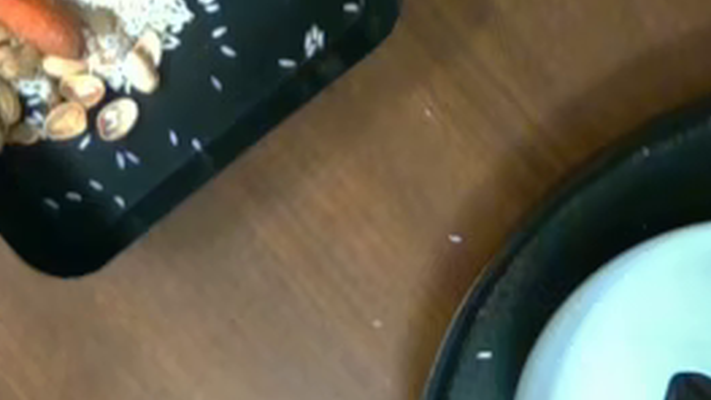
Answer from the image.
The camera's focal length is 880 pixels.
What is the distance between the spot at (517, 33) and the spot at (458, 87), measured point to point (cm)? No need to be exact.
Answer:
3
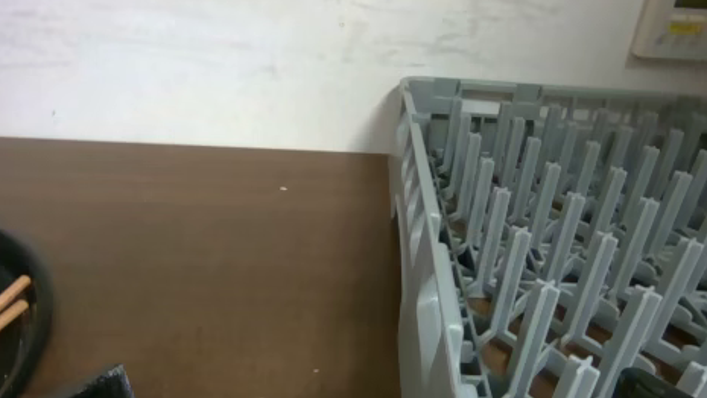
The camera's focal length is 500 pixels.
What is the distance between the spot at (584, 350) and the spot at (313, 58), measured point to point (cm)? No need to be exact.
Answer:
41
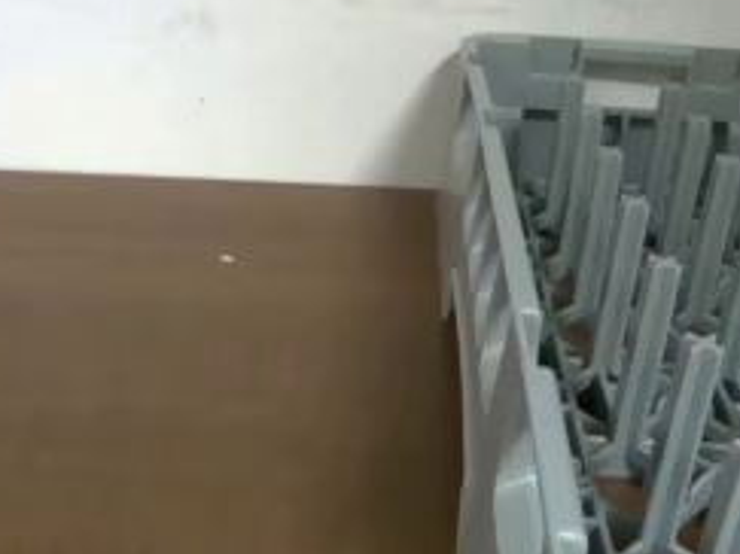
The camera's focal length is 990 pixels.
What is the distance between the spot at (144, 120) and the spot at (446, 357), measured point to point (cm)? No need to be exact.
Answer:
26
